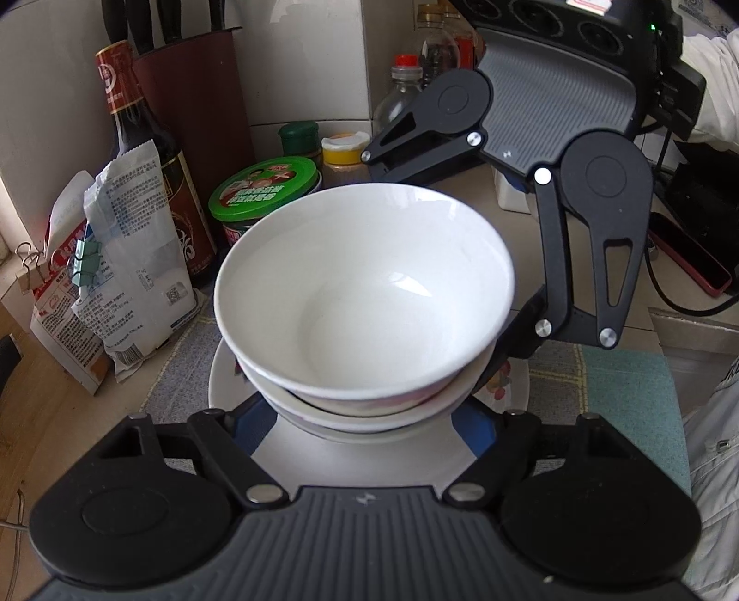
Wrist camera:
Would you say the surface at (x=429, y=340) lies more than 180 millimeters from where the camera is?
No
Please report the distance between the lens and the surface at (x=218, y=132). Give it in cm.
About 28.1 centimeters from the camera.
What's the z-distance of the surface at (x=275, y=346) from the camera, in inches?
Around 4.8 inches.
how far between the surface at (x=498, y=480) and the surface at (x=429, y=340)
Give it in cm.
Just about 7.8 centimeters.
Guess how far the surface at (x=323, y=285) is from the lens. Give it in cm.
It's 15.2 centimeters away.
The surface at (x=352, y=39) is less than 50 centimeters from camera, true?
Yes
